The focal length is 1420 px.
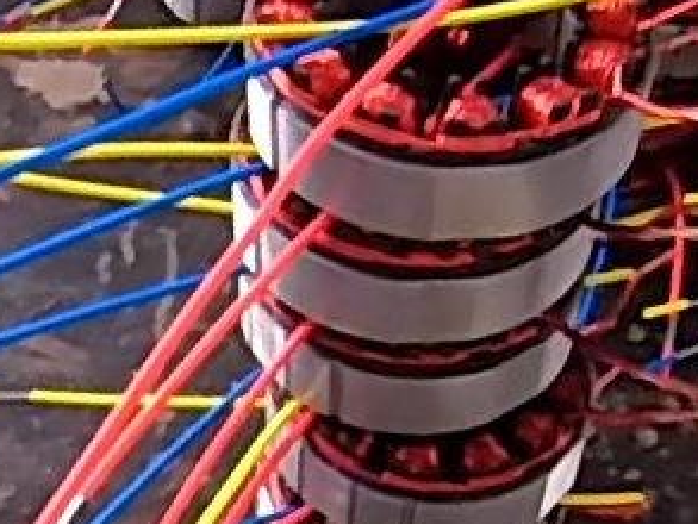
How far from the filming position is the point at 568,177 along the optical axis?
11.69 inches

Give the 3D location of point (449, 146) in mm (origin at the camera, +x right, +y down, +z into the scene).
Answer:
(20, -23, 278)

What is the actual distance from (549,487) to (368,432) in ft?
0.173

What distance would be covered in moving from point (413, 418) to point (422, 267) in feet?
0.191

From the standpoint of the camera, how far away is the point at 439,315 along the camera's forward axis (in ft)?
1.028

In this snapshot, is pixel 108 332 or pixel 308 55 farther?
pixel 108 332

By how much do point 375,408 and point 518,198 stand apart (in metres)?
0.078

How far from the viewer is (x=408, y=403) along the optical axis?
34.6 centimetres

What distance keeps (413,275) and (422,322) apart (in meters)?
0.014

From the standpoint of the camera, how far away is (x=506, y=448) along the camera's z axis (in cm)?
36.6

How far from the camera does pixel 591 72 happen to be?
0.291m

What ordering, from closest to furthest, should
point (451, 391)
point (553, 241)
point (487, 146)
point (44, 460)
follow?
point (487, 146) < point (553, 241) < point (451, 391) < point (44, 460)

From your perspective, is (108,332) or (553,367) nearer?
(553,367)

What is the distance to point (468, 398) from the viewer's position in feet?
1.134

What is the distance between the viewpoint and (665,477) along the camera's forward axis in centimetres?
45.3

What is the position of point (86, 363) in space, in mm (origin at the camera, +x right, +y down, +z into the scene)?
(-86, 33, 467)

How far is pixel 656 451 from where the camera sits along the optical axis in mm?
460

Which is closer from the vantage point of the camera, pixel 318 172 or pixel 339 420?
pixel 318 172

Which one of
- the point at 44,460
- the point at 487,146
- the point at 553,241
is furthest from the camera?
the point at 44,460

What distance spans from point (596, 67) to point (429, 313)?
0.213ft

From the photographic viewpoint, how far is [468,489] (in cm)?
35.8

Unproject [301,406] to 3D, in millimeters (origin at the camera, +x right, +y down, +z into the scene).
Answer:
(-12, 36, 362)
